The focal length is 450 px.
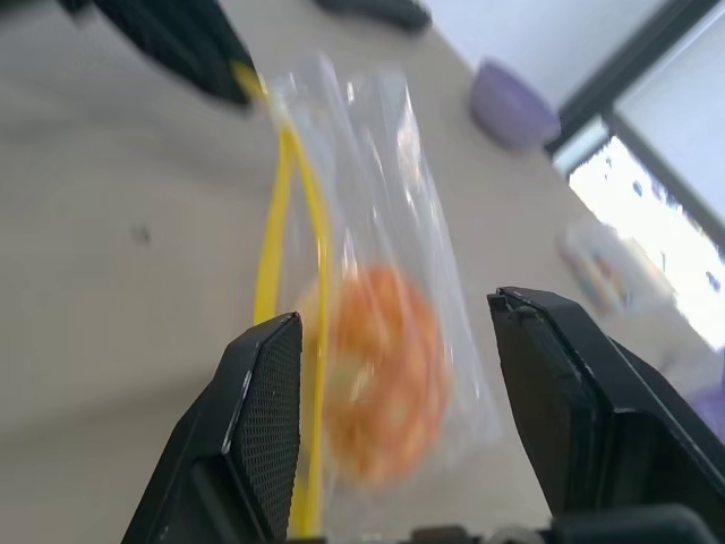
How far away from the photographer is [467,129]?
503 mm

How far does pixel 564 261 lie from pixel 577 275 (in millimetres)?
19

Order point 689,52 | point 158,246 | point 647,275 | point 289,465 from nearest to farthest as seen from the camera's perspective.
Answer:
1. point 289,465
2. point 158,246
3. point 647,275
4. point 689,52

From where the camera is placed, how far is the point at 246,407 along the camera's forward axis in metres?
0.068

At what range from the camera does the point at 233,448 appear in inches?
2.46

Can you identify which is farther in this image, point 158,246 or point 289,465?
point 158,246

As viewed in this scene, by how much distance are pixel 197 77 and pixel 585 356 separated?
20.2 centimetres

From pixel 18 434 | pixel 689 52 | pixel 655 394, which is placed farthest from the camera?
pixel 689 52

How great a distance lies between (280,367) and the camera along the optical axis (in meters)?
0.086

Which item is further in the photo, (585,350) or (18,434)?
(18,434)

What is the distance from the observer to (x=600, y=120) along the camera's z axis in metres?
0.796

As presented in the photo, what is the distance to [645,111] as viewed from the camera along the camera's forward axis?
0.758 m

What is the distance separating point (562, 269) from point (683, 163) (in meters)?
0.480

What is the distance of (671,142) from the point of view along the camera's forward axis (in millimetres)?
736

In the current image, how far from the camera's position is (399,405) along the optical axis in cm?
19.1

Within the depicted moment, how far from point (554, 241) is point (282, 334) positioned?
1.432 feet

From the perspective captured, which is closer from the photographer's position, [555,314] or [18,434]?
[555,314]

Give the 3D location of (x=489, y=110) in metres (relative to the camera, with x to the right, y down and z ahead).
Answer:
(0.159, -0.195, 0.535)

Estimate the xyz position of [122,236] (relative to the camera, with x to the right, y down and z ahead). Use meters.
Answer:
(-0.100, -0.016, 0.190)

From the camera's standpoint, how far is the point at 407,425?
0.191m

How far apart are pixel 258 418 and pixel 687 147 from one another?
889 mm

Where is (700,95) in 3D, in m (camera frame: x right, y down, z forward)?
(0.550, -0.285, 0.711)
